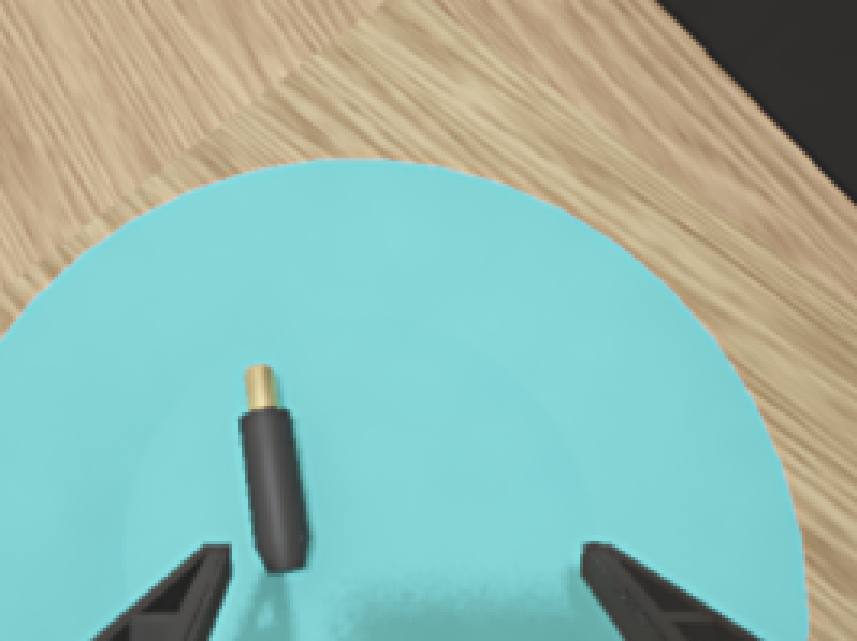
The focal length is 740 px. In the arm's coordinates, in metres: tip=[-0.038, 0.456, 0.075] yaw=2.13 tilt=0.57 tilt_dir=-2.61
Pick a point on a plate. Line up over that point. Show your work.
Plate: pixel (430, 613)
Spot straight below the gripper: (388, 588)
Error right in the image ≈ 0.009 m
Error up in the image ≈ -0.006 m
Image right, in the arm's axes = (cos(yaw), sin(yaw)) = (cos(2.13), sin(2.13)) = (-0.531, 0.848)
Image up, in the arm's axes = (-sin(yaw), cos(yaw)) = (-0.848, -0.531)
Move = error right × image right + error up × image up = 0.009 × (-0.531, 0.848) + (-0.006) × (-0.848, -0.531) = (0.000, 0.011) m
Target = tip + move = (-0.038, 0.456) + (0.000, 0.011) = (-0.038, 0.467) m
Length of the move = √(0.000² + 0.011²) = 0.011 m
Lined up already (within 0.02 m)? 0.011 < 0.02, so yes
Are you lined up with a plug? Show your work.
Plug: pixel (272, 475)
Spot straight below the gripper: (388, 588)
Error right in the image ≈ -0.029 m
Error up in the image ≈ 0.025 m
Image right, in the arm's axes = (cos(yaw), sin(yaw)) = (cos(2.13), sin(2.13)) = (-0.531, 0.848)
Image up, in the arm's axes = (-sin(yaw), cos(yaw)) = (-0.848, -0.531)
Move = error right × image right + error up × image up = -0.029 × (-0.531, 0.848) + 0.025 × (-0.848, -0.531) = (-0.006, -0.038) m
Target = tip + move = (-0.038, 0.456) + (-0.006, -0.038) = (-0.044, 0.418) m
Length of the move = √((-0.006)² + (-0.038)²) = 0.038 m
Lined up (within 0.02 m)? 0.038 ≥ 0.02, so no
